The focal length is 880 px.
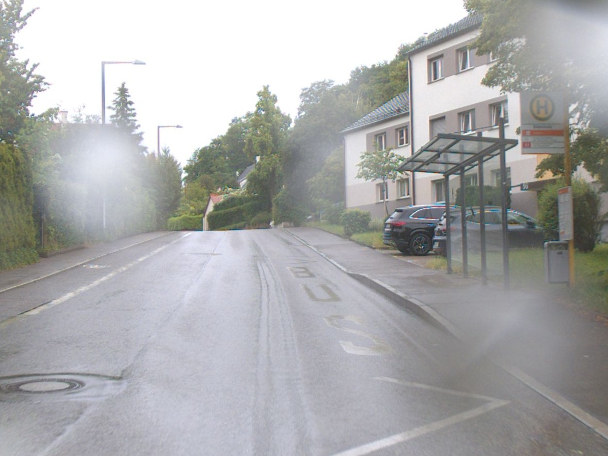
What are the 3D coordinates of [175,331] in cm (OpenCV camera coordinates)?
(-175, 134, 1206)

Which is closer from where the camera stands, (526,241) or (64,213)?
(526,241)

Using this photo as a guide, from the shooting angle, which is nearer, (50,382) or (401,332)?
(50,382)

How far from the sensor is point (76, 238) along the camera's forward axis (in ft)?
108

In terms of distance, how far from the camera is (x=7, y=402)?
24.3ft

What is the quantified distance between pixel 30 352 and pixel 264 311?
4847 mm

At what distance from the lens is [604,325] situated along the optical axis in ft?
37.8

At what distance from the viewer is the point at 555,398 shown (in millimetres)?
7667

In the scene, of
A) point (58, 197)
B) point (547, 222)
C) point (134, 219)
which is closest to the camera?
point (547, 222)

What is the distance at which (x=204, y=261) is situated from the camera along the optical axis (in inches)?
1067

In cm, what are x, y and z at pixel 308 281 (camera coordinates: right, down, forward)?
(11, 117, 2033)

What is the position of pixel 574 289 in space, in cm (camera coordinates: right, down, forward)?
(431, 93, 1403)

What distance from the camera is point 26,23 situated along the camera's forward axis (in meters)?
41.0

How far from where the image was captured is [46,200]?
28.4m

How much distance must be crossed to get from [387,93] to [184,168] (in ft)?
57.6

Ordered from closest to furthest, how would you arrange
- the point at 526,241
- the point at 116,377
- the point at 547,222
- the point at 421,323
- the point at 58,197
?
1. the point at 116,377
2. the point at 421,323
3. the point at 547,222
4. the point at 526,241
5. the point at 58,197

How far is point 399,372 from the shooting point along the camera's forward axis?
29.2 ft

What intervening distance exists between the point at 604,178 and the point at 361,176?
32.0m

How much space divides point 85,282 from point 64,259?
7788 millimetres

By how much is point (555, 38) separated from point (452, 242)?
7.20 m

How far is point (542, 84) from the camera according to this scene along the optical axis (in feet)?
47.5

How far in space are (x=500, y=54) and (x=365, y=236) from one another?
20.0 metres

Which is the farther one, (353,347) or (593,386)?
(353,347)
